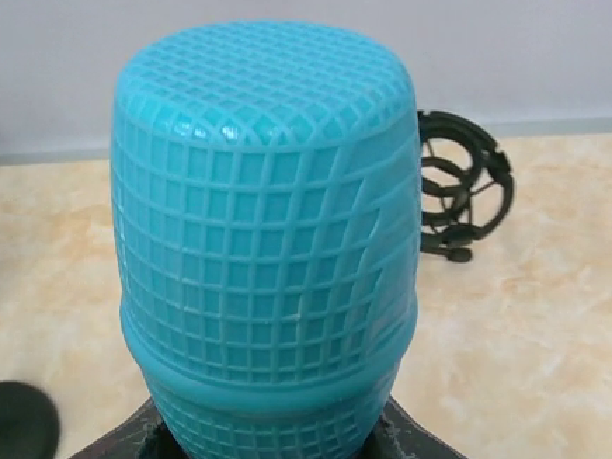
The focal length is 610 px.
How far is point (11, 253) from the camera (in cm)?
63.1
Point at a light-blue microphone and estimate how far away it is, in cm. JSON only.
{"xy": [265, 149], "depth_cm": 6.8}
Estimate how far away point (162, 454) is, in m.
0.098
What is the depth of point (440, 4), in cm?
54.3
